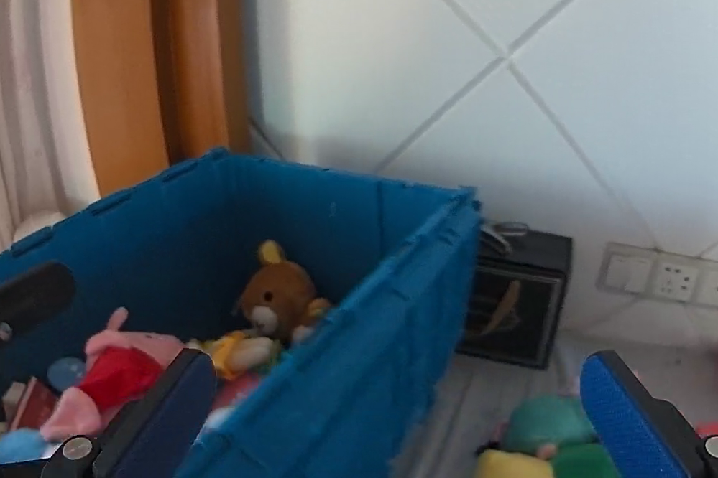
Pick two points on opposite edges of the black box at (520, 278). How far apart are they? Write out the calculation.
Real size ≈ 19.6 cm
Edges: (502, 361), (531, 231)
Apparent size = sqrt((531 - 502)^2 + (361 - 231)^2) = 133 px
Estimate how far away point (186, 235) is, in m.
0.565
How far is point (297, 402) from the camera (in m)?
0.228
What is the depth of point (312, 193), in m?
0.573
